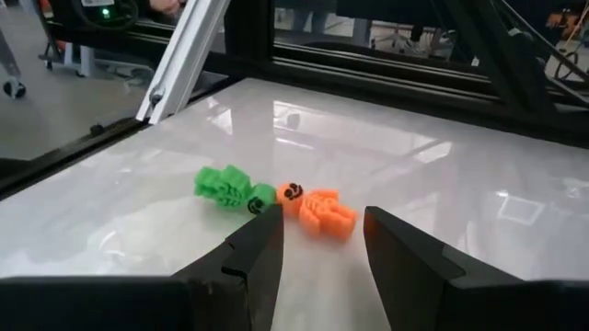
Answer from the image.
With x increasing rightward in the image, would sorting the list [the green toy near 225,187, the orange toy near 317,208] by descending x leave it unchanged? no
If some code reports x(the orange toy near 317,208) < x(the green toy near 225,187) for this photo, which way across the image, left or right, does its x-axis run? left
